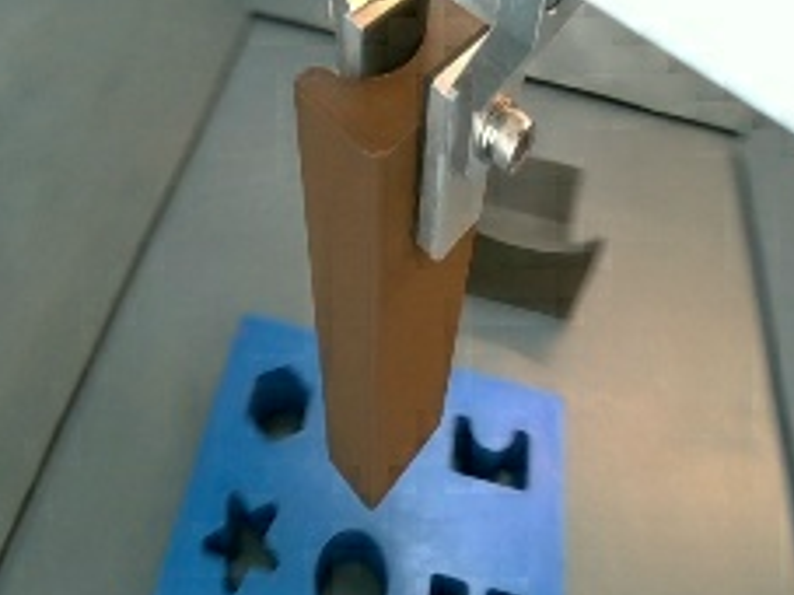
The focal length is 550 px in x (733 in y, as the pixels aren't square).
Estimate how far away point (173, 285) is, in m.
0.46
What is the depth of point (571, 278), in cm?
42.9
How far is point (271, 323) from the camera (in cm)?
38.5
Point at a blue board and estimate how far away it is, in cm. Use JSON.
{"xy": [459, 561], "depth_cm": 32.1}
